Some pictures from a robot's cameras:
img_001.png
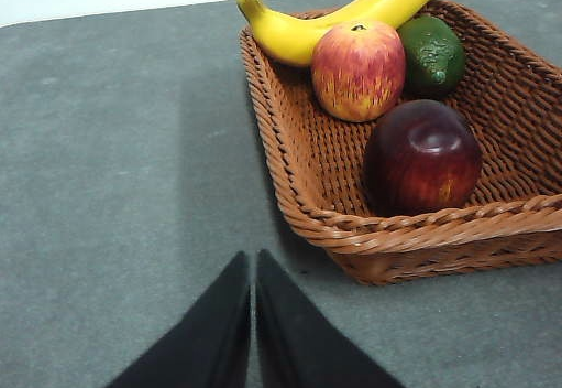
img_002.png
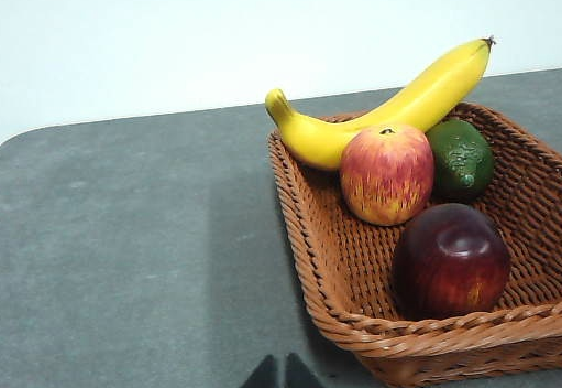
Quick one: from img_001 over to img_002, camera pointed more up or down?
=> Up.
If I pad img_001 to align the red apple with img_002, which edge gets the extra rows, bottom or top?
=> Top.
